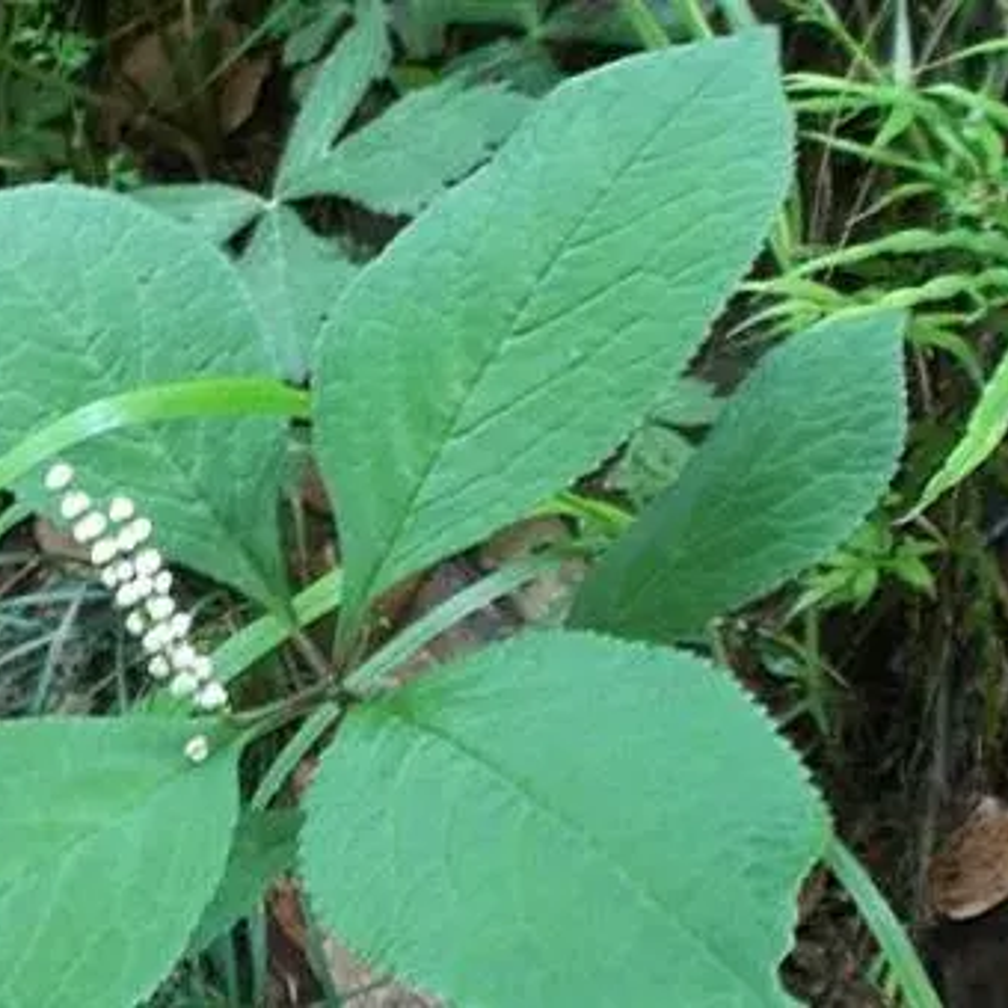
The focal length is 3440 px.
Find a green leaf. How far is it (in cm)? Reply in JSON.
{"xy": [541, 300], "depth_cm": 64.0}
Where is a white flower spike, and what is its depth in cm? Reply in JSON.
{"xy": [140, 594], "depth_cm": 65.4}
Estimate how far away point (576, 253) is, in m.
0.640
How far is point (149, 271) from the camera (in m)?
0.669
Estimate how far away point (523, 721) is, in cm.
62.1
